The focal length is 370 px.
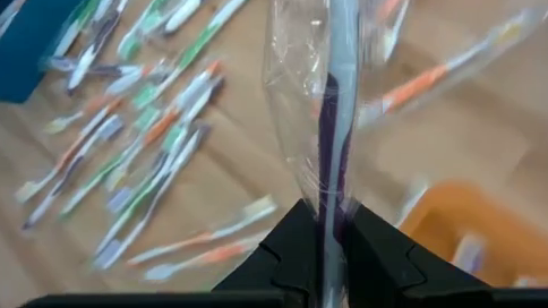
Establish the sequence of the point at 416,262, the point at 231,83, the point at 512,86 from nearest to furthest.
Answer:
the point at 416,262
the point at 512,86
the point at 231,83

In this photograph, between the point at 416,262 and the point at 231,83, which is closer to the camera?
the point at 416,262

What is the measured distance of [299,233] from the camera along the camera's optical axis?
0.262 ft

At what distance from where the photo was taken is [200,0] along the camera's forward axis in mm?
407

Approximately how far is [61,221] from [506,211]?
0.458 m

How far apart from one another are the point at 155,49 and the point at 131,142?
10.8 centimetres

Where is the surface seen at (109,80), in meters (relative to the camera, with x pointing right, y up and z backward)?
(-0.193, 0.086, -0.447)

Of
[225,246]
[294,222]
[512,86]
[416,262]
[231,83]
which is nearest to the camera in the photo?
[416,262]

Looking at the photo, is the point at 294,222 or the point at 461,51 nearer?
the point at 294,222

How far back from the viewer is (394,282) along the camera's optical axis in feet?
0.197

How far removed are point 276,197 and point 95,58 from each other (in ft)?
0.979

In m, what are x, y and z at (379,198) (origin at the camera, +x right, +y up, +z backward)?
(0.087, -0.036, -0.296)

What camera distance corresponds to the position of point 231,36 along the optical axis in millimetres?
385

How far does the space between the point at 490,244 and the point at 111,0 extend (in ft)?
1.588

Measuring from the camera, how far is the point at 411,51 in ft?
0.997

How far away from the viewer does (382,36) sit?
304mm

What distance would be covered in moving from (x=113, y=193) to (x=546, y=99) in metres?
0.415

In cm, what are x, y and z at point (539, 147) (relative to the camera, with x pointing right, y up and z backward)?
(19.3, 0.4, -25.3)

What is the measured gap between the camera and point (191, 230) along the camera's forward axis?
367mm

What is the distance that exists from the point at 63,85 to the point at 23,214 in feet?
0.551

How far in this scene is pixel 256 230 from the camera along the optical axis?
13.23 inches

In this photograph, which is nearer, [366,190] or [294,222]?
[294,222]

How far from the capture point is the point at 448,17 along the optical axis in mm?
295
